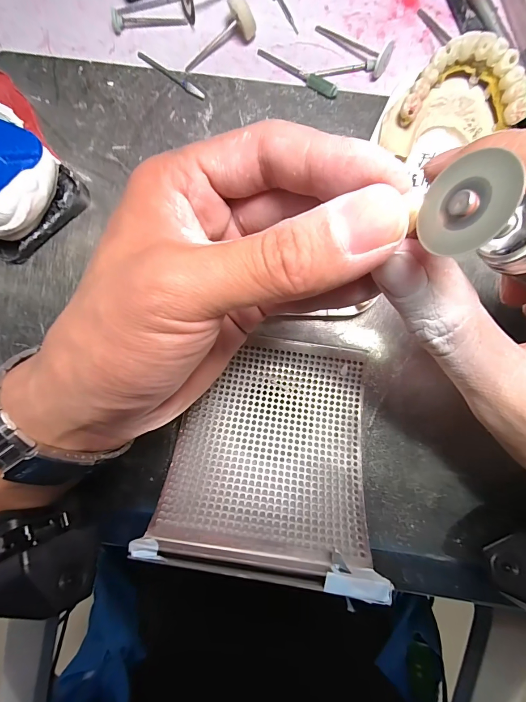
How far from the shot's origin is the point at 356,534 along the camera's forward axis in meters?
0.151

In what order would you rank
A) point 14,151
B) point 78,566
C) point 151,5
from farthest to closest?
point 151,5, point 14,151, point 78,566

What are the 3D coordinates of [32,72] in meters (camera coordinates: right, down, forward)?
(-0.140, -0.169, 0.199)

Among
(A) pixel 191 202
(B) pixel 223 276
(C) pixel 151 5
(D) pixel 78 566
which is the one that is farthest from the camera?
(C) pixel 151 5

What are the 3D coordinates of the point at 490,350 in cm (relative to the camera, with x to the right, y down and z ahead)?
(6.5, 0.0, 9.3)

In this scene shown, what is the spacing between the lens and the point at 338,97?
194 millimetres

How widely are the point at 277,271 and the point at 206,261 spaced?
0.018m

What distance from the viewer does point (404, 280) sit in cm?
9.1

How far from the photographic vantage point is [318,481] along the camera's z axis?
16.7 centimetres

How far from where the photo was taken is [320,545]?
146 mm

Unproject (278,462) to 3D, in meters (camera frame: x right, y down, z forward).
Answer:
(0.008, 0.058, 0.171)

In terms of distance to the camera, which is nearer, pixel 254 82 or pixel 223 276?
pixel 223 276

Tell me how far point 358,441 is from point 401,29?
0.794ft

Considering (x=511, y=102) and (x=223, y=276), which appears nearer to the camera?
(x=223, y=276)

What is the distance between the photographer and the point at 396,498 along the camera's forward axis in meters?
0.197

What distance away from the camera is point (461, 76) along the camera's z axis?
0.170m

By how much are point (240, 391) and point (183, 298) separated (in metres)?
0.108

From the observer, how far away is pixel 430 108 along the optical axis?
175mm

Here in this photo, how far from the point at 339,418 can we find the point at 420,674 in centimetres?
37.1

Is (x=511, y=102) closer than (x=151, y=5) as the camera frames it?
Yes

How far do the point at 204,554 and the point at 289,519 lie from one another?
0.045 metres

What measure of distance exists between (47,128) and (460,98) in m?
0.238

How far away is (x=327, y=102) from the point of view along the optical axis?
19.4cm
